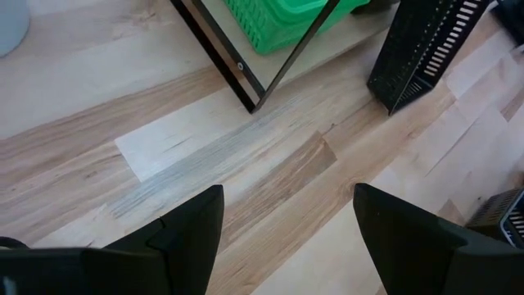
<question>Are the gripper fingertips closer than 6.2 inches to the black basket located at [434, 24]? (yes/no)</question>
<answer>No.</answer>
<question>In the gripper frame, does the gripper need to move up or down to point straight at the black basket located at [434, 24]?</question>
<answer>up</answer>
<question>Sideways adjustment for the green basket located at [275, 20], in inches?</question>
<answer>left: 0.1</answer>
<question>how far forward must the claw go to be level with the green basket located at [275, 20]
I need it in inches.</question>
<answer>4.8</answer>
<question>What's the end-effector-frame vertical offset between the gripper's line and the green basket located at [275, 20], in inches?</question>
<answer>up: 3.1</answer>
